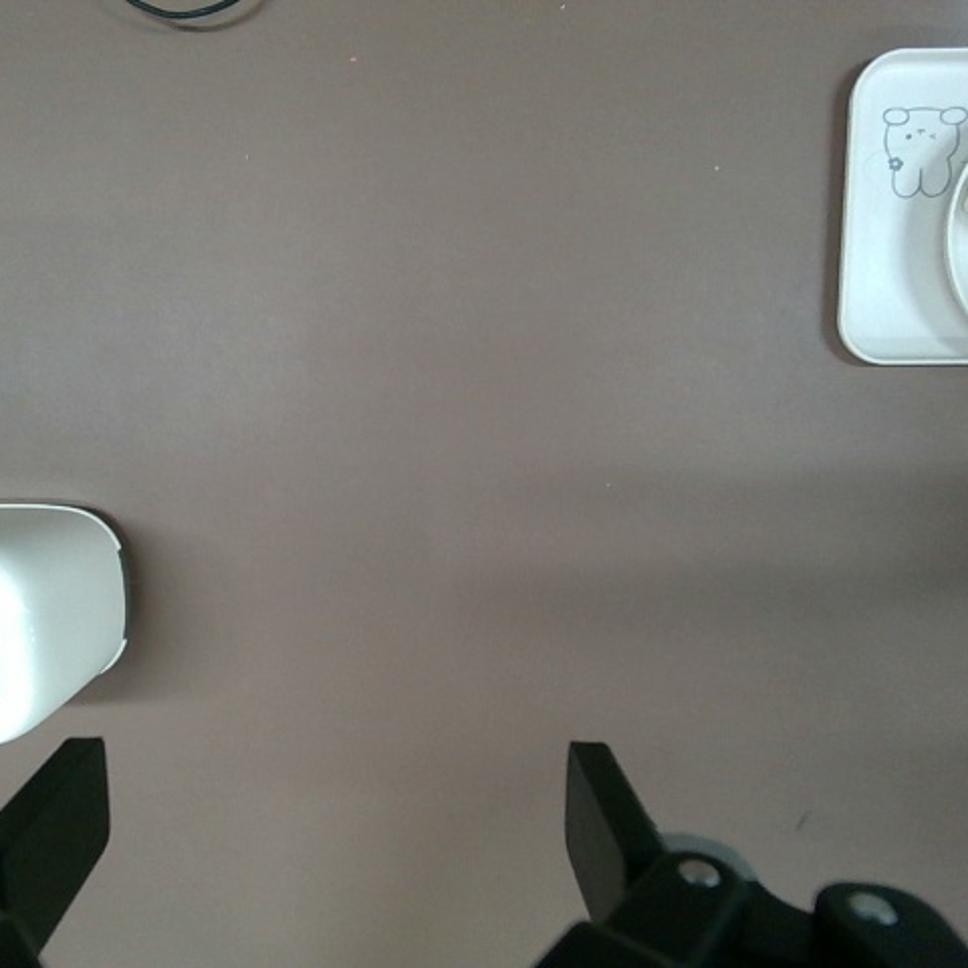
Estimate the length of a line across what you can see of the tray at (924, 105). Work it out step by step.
True span ≈ 22.2 cm
Edge pixels: (931, 49), (931, 364)
Span in the image = 364 − 49 = 315 px
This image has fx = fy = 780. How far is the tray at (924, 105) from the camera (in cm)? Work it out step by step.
Depth = focal length × true span / span in the image = 780 × 22.2 / 315 = 55.0 cm
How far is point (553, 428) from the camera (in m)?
0.581
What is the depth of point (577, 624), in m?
0.594
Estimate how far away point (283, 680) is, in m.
0.600
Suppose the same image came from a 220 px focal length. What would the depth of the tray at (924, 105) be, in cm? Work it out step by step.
Depth = focal length × true span / span in the image = 220 × 22.2 / 315 = 15.5 cm
